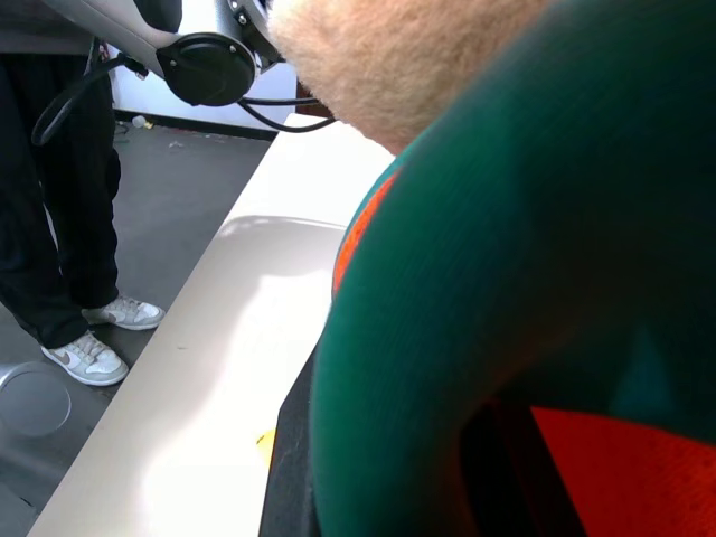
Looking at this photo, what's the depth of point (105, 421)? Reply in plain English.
It's roughly 23.8 centimeters from the lens.
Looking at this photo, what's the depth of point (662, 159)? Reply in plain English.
4.7 centimeters.
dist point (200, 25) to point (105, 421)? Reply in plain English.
Roughly 24.8 centimeters in a straight line.
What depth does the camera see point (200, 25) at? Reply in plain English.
28.5 centimeters from the camera.
